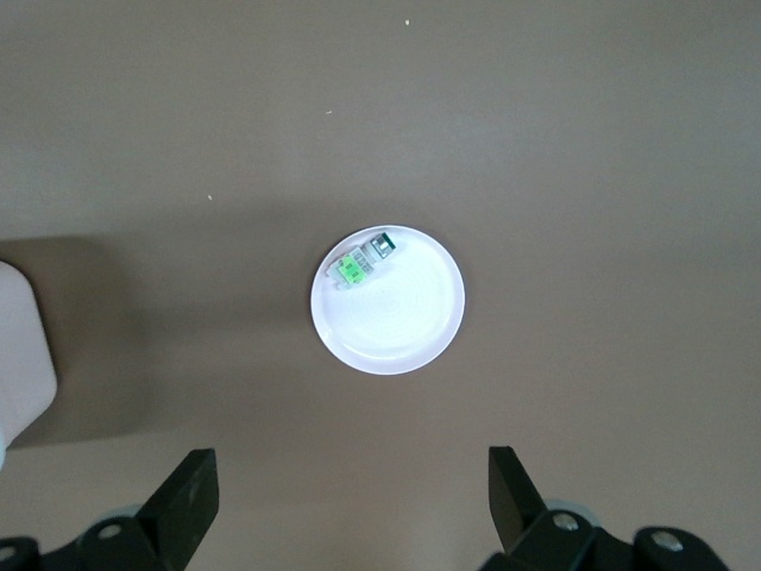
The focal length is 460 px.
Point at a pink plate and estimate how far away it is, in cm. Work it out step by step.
Location: (398, 321)
Edge pixels: (333, 354), (441, 246)
Span in pixels = √((441 − 333)² + (354 − 246)²) = 153 px
Actual span ≈ 18.6 cm
Depth = focal length × actual span / span in pixels = 460 × 18.6 / 153 = 55.9 cm
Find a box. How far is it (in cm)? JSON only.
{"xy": [18, 357], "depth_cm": 48.0}
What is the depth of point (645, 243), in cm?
57.6
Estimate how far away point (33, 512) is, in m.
0.60
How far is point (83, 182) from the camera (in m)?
0.52
